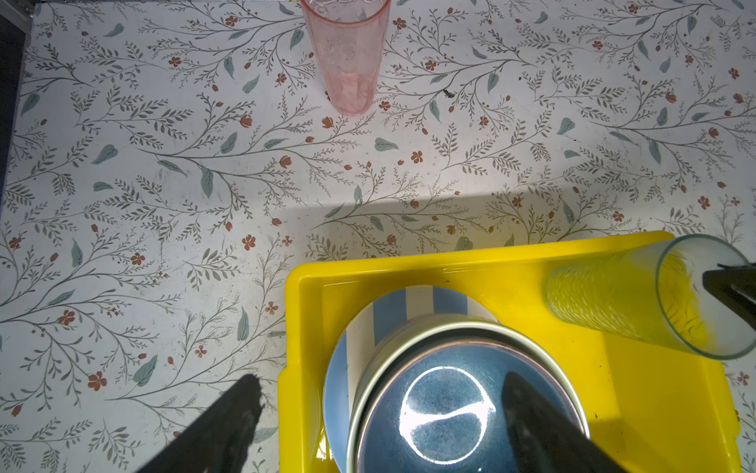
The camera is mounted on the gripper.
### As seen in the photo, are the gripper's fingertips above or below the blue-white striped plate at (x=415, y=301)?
The gripper's fingertips appear below the blue-white striped plate at (x=415, y=301) in the photo.

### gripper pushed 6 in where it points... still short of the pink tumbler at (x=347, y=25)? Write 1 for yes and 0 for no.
1

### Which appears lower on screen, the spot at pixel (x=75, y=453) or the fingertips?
In the image, the spot at pixel (x=75, y=453) appears lower than the fingertips.

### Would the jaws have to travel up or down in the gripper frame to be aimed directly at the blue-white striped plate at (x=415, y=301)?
In the gripper frame, pointing straight at the blue-white striped plate at (x=415, y=301) requires the gripper to move down.

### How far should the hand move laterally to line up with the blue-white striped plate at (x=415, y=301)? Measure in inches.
Close to 1.6 in right.

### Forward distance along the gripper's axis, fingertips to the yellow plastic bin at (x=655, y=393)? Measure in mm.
The yellow plastic bin at (x=655, y=393) is 110 mm ahead.

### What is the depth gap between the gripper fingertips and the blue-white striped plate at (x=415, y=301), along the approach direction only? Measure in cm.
Around 15.7 cm to go.

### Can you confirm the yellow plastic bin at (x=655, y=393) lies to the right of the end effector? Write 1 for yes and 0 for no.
1

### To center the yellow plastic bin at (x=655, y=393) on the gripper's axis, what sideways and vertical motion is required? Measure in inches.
In the gripper's own frame, pointing the fingers straight at the yellow plastic bin at (x=655, y=393) calls for a shift of 11.2 in right and 6.5 in down.

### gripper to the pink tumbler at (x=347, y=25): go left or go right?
It's left for the pink tumbler at (x=347, y=25).

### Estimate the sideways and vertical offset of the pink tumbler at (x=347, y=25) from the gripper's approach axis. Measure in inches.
Aligning the claw with the pink tumbler at (x=347, y=25) in the gripper's own frame takes 0.9 in left and 5.3 in up.

